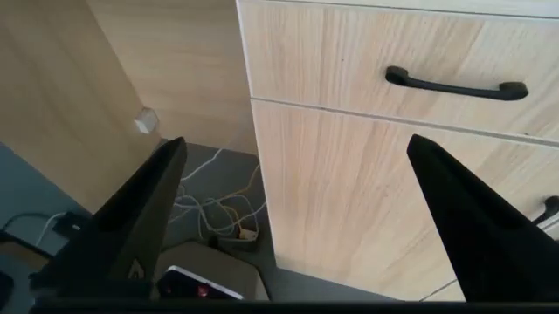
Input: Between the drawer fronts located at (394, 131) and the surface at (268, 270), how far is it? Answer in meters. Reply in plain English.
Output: Measured in 3D, the distance from the surface at (268, 270) to the drawer fronts located at (394, 131) is 0.914 m.
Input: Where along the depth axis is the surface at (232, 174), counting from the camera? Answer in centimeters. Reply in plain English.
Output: The surface at (232, 174) appears at a camera distance of 133.4 cm.
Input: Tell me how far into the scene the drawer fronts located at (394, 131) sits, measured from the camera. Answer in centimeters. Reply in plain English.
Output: From the viewpoint of this photo, the drawer fronts located at (394, 131) is 35.5 cm away.
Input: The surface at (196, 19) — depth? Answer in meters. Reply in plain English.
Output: From the viewpoint of this photo, the surface at (196, 19) is 0.873 m away.
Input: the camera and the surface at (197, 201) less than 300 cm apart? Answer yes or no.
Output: yes
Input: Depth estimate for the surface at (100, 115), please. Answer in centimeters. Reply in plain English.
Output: The camera is separated from the surface at (100, 115) by 109.4 cm.
